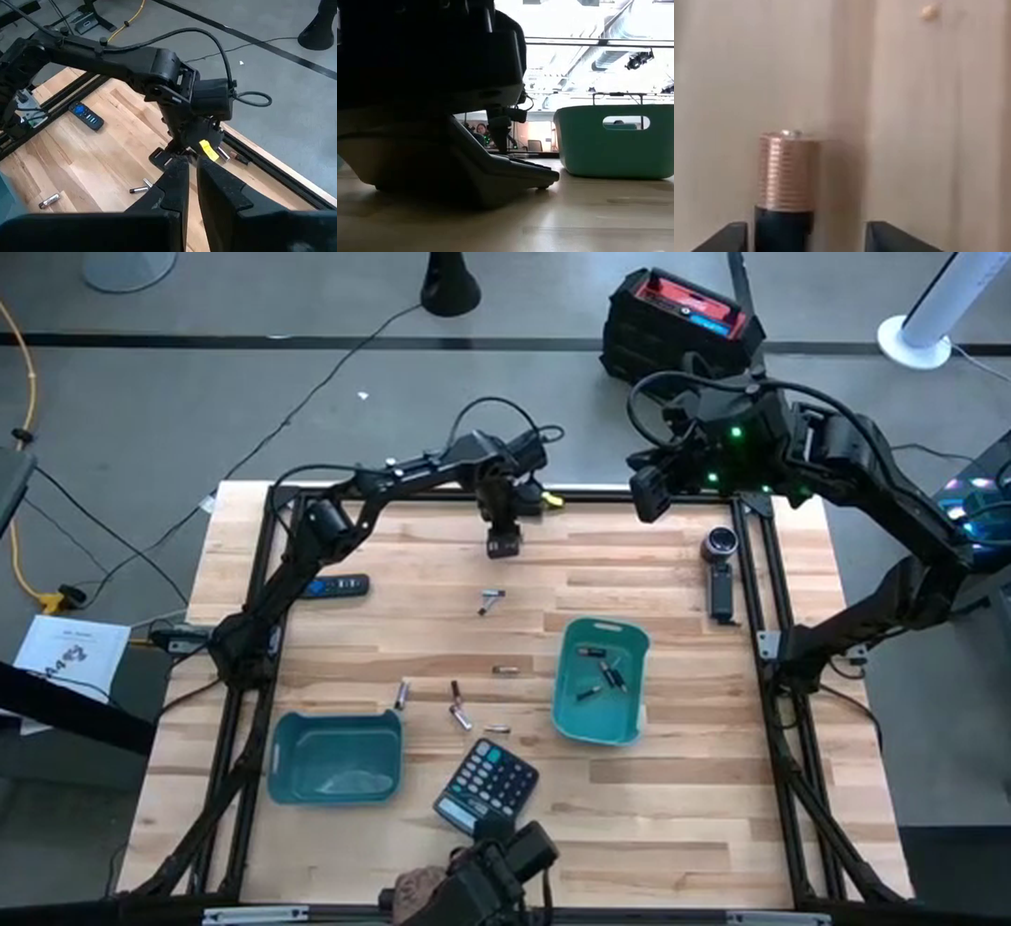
What distance is the spot at (991,240) from the camera at? Reply in plain English.
Around 12.2 cm.
The spot at (748,201): less than 20 cm from camera?
Yes
i need the depth for the spot at (725,18)
Reply in plain English.
It's 10.5 cm away.
Quick sanity check: the spot at (690,8) more than 20 cm out from the camera?
No
Check: the spot at (906,126) nearer than 25 cm to camera?
Yes
Say whether the spot at (809,206) is located less than 7.5 cm from the camera that shot this.
No
distance camera the spot at (857,198)
Reply in plain English.
Around 11.4 cm.
